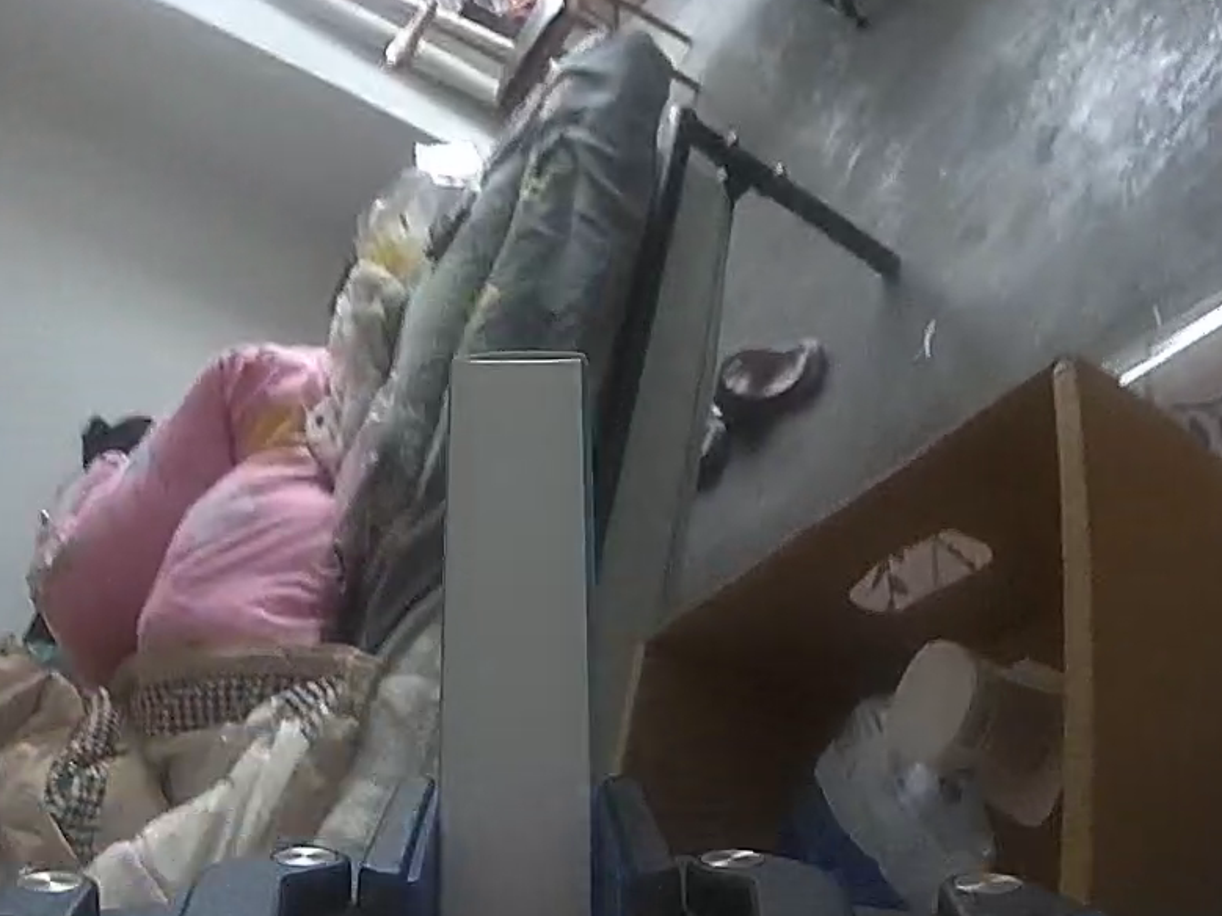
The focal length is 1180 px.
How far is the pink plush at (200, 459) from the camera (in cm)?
144.4
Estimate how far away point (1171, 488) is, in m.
0.336
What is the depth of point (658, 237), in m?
1.307
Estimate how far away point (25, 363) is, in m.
2.903
